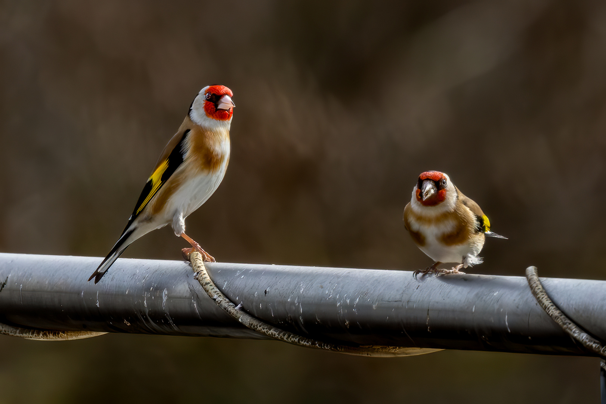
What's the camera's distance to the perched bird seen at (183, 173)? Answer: 51.9cm.
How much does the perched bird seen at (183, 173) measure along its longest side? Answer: 12.7cm.
